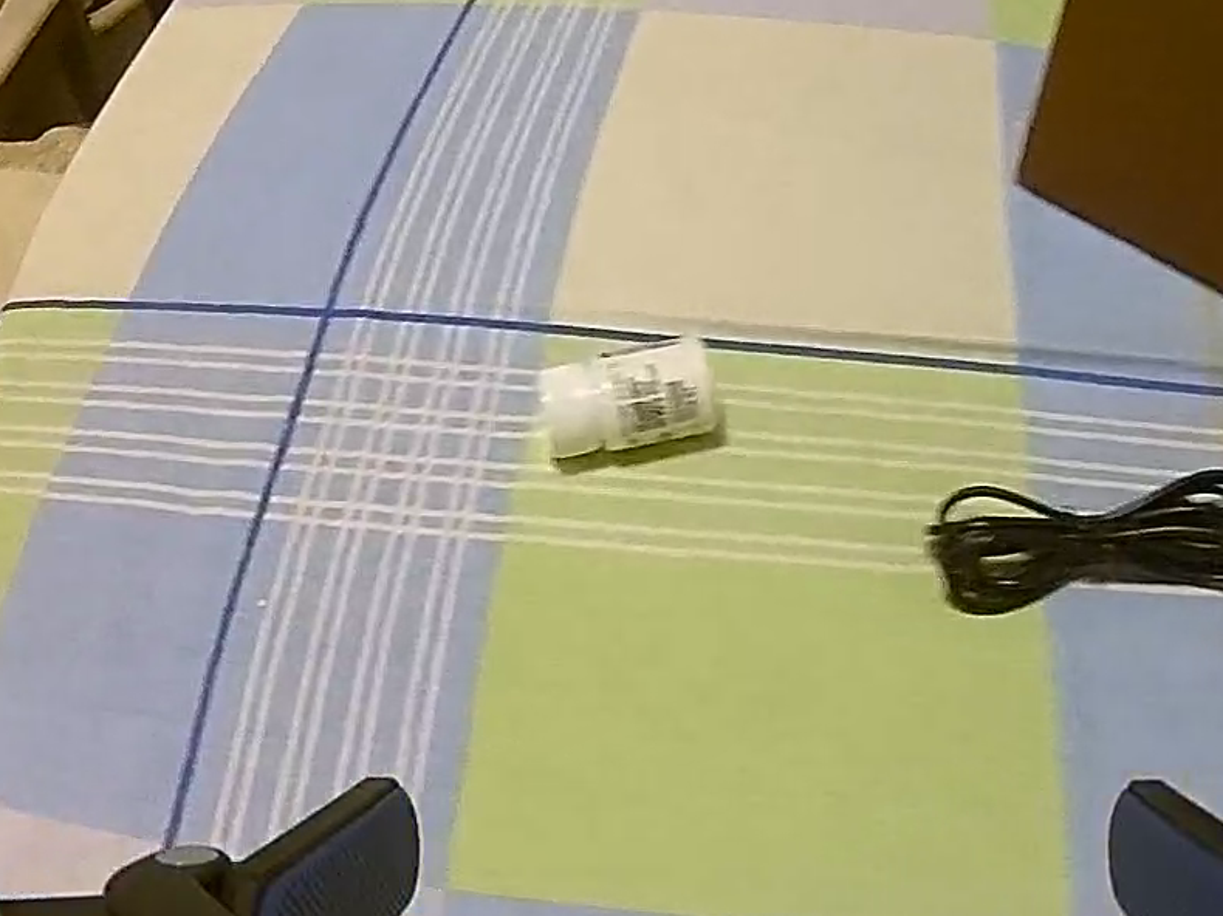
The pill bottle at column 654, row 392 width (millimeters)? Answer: ~26 mm
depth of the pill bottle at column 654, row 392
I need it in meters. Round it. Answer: ~0.31 m
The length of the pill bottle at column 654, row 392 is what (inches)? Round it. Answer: ~2 in
